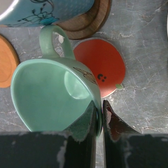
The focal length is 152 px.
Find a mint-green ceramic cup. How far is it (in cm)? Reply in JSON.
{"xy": [52, 94], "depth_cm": 16.8}
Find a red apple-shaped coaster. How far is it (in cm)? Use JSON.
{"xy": [103, 66], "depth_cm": 19.7}
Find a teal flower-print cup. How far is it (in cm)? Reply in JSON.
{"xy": [21, 12], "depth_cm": 8.9}
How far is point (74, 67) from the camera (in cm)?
12.5
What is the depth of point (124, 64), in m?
0.188
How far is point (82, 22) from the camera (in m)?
0.179
